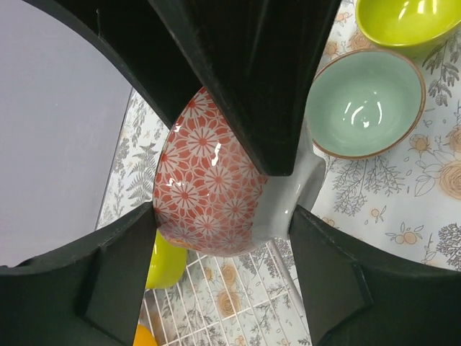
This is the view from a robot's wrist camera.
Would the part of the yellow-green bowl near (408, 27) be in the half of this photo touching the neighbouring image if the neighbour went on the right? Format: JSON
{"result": "yes"}
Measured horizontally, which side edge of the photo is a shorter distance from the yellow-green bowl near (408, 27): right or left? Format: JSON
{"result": "right"}
